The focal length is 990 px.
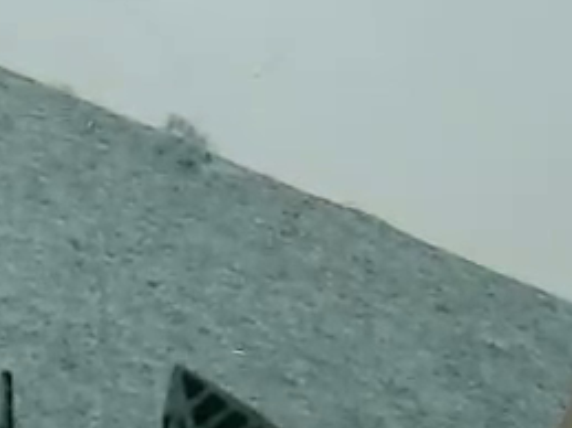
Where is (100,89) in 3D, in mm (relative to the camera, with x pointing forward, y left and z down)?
(607, 114, -77)

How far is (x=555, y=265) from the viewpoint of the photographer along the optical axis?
1.863 feet

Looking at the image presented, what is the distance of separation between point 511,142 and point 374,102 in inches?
2.91

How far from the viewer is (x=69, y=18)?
0.594m

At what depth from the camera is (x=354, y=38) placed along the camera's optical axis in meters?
0.553

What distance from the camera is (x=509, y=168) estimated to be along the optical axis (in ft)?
1.830

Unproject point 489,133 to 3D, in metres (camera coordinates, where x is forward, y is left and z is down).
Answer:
(0.553, -0.105, -0.042)

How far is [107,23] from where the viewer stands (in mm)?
590

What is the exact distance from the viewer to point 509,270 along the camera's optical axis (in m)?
0.573

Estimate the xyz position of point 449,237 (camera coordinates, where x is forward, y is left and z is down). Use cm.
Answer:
(57.7, -8.9, 1.3)

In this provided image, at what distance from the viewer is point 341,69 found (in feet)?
1.842

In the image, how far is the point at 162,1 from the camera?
0.575m

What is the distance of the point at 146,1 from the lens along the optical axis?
58.0cm
